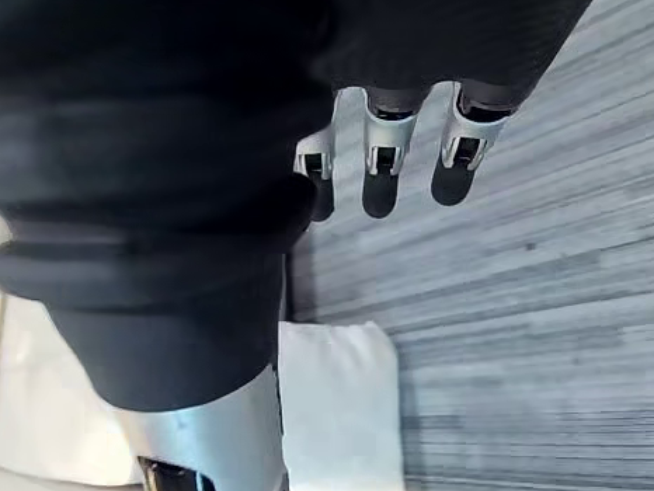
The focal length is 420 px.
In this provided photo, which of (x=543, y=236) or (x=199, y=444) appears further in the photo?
(x=543, y=236)

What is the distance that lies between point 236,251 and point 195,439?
0.033 meters

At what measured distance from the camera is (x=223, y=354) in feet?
0.212

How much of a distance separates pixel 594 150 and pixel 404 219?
0.300 meters

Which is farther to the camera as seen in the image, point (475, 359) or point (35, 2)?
point (475, 359)

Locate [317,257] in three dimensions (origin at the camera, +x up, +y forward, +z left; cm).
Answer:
(-2.7, 89.8, 2.0)

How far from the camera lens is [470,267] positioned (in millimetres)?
685

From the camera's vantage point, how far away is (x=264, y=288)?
0.067 metres

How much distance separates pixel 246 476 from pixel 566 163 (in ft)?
2.265

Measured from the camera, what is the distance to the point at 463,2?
0.071 meters

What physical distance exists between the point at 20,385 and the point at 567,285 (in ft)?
3.007

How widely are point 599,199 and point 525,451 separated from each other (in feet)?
1.177

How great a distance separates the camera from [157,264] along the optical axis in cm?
5.5

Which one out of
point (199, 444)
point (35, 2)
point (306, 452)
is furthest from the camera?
point (306, 452)

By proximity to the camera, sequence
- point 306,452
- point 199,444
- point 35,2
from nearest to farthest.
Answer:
point 35,2, point 199,444, point 306,452

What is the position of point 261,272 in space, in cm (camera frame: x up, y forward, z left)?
(-0.4, 6.4, 1.0)

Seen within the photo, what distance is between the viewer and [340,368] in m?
0.714

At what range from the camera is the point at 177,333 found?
0.060 m

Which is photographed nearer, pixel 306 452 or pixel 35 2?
pixel 35 2

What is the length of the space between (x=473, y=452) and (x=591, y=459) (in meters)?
0.149

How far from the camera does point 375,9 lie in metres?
0.069

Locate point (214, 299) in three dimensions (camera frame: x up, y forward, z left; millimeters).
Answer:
(-8, 60, 16)

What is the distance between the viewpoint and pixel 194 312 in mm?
59
